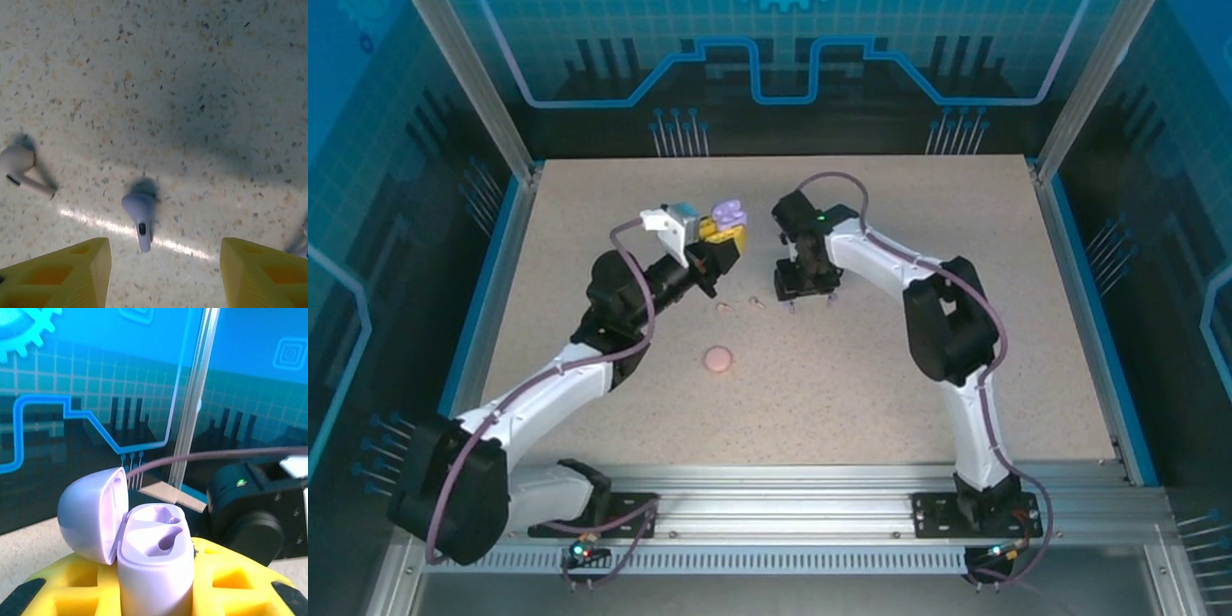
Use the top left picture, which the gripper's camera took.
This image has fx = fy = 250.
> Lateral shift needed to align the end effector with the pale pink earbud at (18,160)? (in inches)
Should be 2.8 inches left.
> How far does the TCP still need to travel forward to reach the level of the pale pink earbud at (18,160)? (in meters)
Looks like 0.040 meters.
